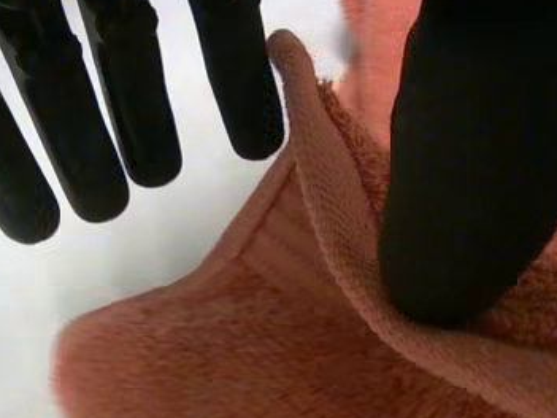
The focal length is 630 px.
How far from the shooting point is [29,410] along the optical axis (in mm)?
193

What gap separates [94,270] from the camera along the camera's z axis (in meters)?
0.245

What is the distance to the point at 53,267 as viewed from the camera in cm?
25.6

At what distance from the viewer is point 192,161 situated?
287 millimetres

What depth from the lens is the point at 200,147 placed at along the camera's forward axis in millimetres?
295

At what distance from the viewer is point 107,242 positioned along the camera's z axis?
25.7 centimetres

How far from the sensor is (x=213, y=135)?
0.299 m

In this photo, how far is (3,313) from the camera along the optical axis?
24.0cm
